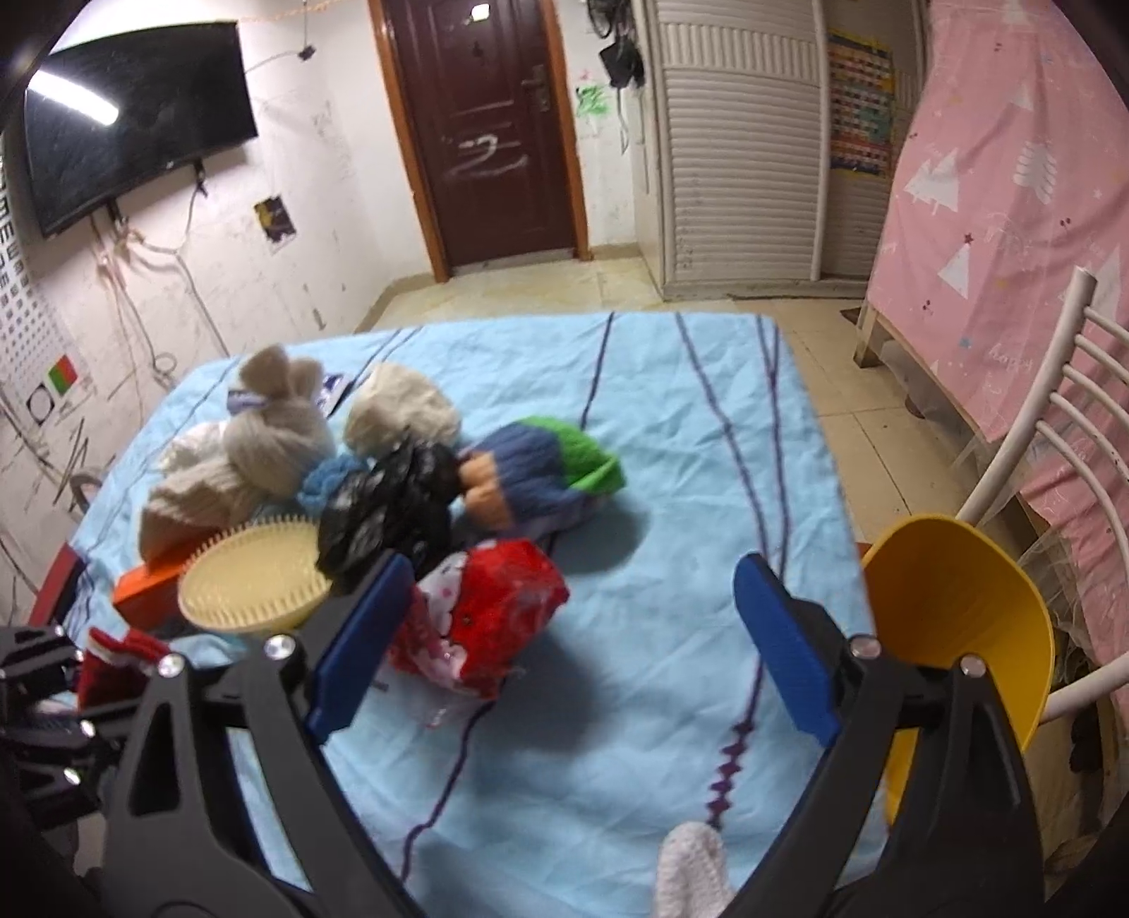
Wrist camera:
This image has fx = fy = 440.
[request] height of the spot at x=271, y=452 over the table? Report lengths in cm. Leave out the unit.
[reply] 4
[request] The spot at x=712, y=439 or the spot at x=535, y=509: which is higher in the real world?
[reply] spot at x=535, y=509
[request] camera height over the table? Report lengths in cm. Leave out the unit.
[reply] 14
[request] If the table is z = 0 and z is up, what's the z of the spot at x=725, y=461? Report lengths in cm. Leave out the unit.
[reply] 0
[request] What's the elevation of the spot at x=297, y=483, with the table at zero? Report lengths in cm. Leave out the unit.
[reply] 2
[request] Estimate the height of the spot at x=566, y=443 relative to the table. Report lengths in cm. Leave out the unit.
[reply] 3
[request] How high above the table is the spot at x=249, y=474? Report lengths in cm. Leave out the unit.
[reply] 4
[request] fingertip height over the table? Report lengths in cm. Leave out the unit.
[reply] 2
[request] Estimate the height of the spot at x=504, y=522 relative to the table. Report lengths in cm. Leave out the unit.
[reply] 2
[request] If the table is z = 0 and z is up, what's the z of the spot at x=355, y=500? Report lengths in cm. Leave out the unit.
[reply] 4
